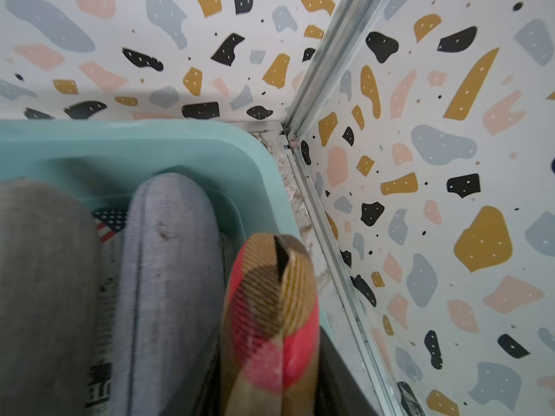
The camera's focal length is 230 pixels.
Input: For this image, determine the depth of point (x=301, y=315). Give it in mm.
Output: The depth is 64mm.
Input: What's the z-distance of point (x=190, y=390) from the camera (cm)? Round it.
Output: It's roughly 6cm from the lens.
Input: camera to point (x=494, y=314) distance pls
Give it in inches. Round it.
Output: Close to 9in.
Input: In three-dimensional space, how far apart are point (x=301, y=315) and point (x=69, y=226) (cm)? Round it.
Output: The distance is about 10cm.
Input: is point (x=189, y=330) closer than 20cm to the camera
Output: yes
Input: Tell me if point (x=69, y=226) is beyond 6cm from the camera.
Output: yes
